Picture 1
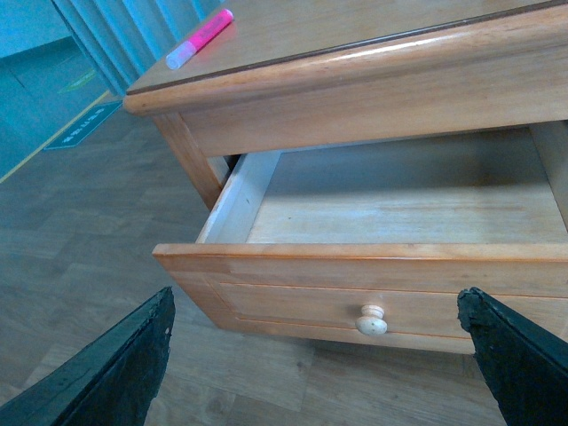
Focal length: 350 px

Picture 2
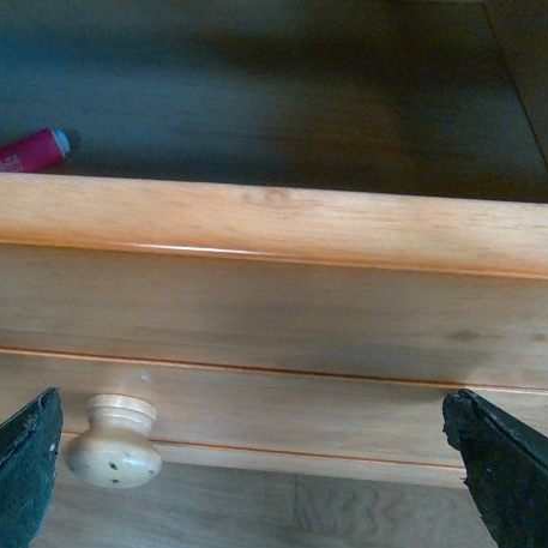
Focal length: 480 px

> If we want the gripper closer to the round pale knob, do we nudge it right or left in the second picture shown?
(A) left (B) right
A
